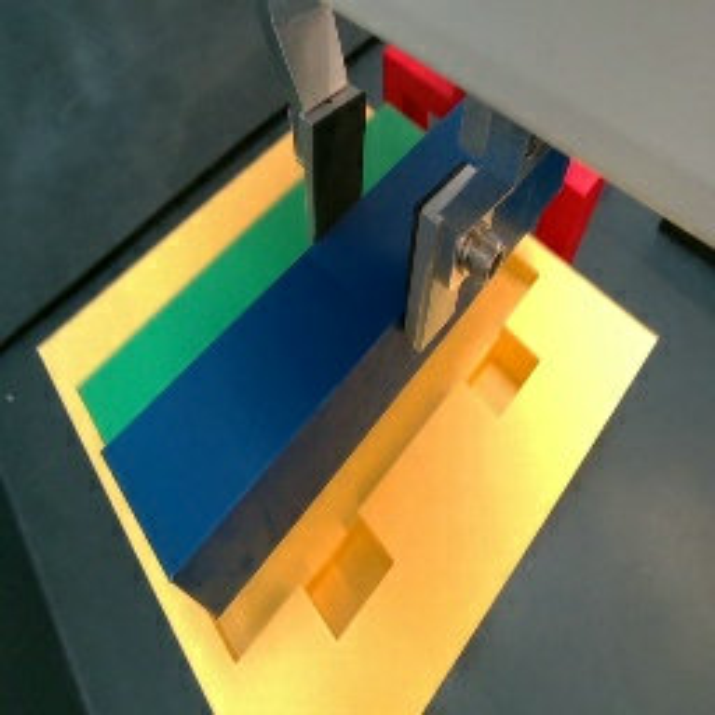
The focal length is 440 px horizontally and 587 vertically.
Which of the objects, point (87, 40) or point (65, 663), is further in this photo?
point (87, 40)

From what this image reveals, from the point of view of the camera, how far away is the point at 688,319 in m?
0.277

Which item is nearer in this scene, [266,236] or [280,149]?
[266,236]

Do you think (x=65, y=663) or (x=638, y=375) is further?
(x=638, y=375)

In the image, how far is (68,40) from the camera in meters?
0.302

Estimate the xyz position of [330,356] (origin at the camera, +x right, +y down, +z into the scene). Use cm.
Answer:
(-0.5, -0.1, 12.5)

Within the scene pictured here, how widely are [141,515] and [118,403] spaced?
96mm

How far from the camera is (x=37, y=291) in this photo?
1.011 ft

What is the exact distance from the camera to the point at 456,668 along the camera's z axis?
212mm

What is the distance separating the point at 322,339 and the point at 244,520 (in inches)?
1.71

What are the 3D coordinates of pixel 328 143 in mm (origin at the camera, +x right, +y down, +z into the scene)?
(-6, -49, 132)

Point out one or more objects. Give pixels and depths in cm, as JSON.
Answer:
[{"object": "green bar", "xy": [196, 280], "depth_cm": 21.2}, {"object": "yellow board", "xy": [532, 420], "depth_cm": 20.1}]

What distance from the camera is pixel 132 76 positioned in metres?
0.321

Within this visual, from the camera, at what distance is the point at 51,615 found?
23.3 cm

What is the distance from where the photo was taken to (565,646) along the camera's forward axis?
21.2cm

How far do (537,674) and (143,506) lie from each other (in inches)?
7.63

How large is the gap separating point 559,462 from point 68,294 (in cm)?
33.7

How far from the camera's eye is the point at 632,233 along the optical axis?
307 millimetres
